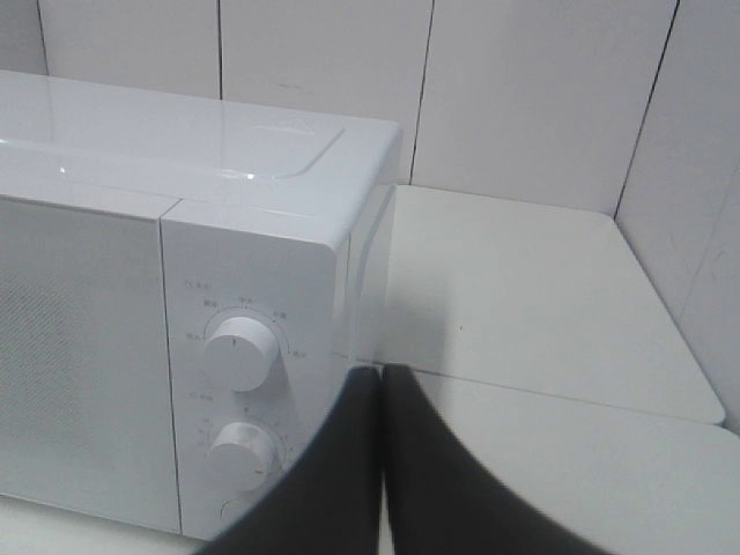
Pixel (623, 352) is at a depth of sixty-eight centimetres.
The distance between the lens and pixel (601, 127) is ninety-five centimetres.
Out of pixel (542, 44) and pixel (463, 324), closest to the camera is pixel (463, 324).
Seen from the camera, of pixel (232, 111) and pixel (712, 126) the further one is pixel (712, 126).
The depth of pixel (707, 380) is sixty-four centimetres.
The 3D distance between pixel (232, 111) and pixel (623, 352) comes to fifty-one centimetres.
